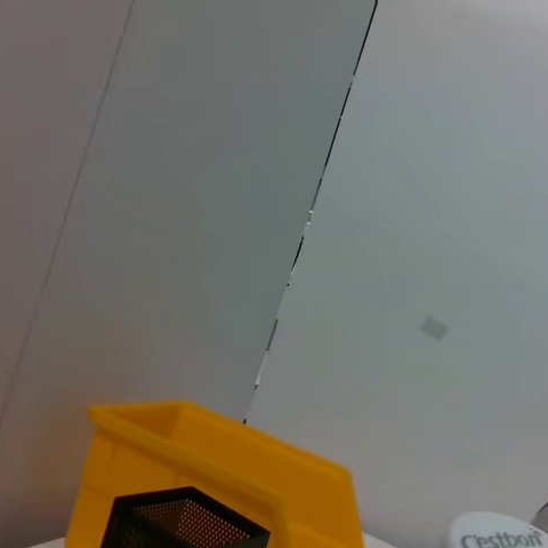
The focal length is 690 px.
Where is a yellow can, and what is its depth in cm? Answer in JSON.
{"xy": [215, 468], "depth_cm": 50.4}
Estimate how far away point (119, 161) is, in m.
0.58
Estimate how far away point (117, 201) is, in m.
0.59
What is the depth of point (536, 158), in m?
0.84
